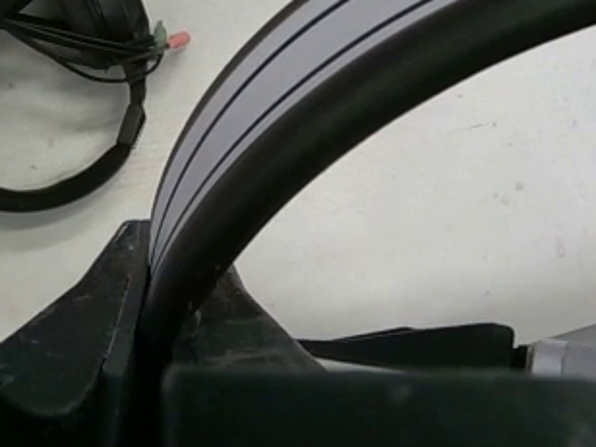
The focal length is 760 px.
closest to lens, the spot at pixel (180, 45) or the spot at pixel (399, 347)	spot at pixel (399, 347)
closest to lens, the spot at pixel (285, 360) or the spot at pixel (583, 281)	spot at pixel (285, 360)
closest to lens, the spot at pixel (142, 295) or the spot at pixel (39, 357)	spot at pixel (39, 357)
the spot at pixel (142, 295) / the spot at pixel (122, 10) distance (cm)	35
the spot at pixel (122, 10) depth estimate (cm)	42
